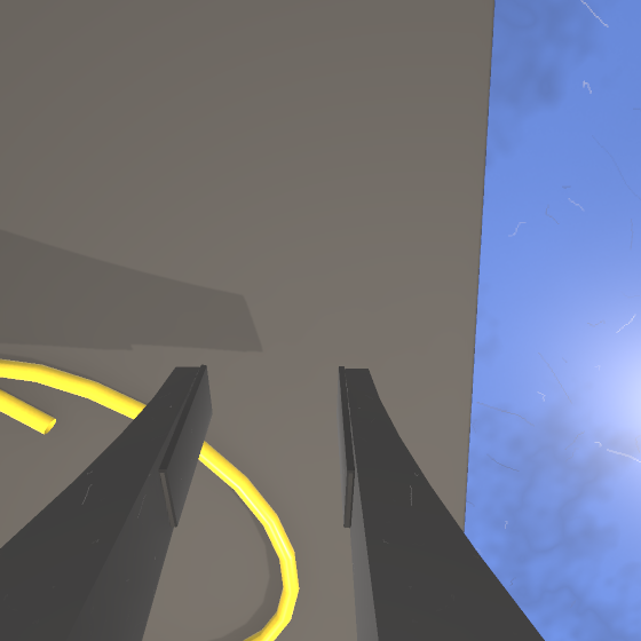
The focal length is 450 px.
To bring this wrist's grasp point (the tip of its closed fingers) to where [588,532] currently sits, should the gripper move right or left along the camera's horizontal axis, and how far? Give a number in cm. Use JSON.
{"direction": "right", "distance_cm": 10.3}

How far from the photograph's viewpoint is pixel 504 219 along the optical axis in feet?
0.44

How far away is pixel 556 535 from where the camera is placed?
0.501 ft

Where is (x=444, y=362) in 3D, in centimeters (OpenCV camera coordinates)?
(3.9, 1.3, 14.2)

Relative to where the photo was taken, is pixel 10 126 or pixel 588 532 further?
pixel 588 532

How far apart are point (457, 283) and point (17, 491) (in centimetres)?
15.8

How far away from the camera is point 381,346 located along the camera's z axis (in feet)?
0.46

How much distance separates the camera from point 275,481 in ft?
0.49

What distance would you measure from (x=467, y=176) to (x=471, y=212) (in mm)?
10

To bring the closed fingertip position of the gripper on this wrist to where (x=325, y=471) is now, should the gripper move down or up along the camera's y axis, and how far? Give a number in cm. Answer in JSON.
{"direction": "down", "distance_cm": 3.2}

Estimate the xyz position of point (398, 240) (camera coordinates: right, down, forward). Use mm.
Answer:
(24, -24, 135)

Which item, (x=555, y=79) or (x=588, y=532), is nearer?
(x=555, y=79)

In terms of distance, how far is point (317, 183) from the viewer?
0.13 metres

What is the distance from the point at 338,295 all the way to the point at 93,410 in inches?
3.40

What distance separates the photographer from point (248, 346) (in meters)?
0.14

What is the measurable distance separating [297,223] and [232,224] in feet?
0.06

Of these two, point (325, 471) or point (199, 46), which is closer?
point (199, 46)

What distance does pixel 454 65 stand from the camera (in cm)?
12.6

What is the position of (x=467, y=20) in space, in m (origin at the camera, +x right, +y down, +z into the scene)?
(0.041, -0.083, 0.124)

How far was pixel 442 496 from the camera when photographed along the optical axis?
15.0cm

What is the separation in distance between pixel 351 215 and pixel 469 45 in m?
0.06

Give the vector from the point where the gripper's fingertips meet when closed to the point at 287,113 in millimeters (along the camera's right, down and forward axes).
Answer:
(3, -77, 12)

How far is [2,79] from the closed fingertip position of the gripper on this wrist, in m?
0.12

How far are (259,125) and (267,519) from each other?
0.398 feet

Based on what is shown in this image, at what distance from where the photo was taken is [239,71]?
0.13 meters
